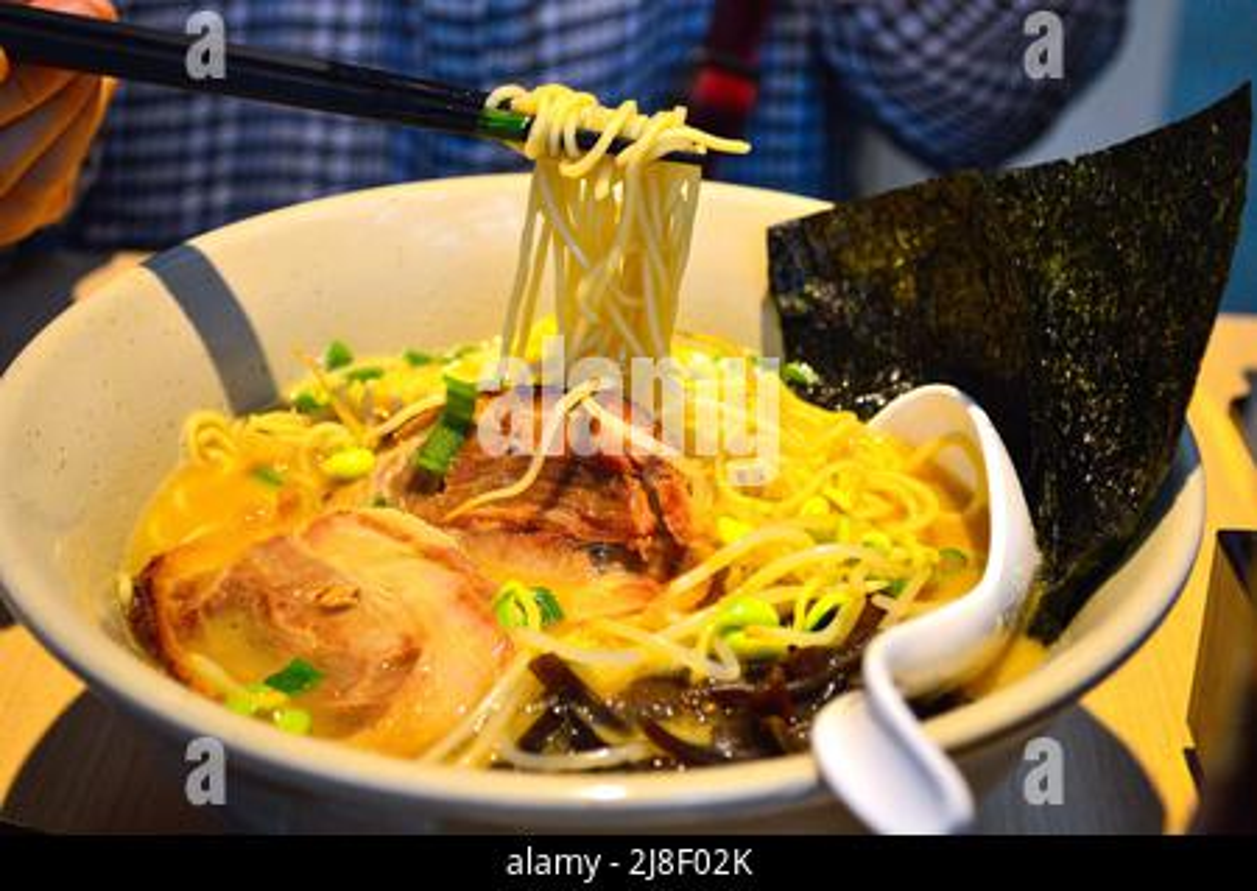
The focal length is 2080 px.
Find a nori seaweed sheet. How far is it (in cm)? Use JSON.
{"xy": [1037, 319], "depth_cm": 47.2}
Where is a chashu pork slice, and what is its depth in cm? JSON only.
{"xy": [336, 624], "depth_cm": 42.8}
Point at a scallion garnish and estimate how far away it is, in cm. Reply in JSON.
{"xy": [448, 431], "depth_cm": 48.4}
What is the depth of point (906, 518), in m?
0.48
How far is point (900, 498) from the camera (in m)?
0.49
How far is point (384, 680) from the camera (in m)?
0.42
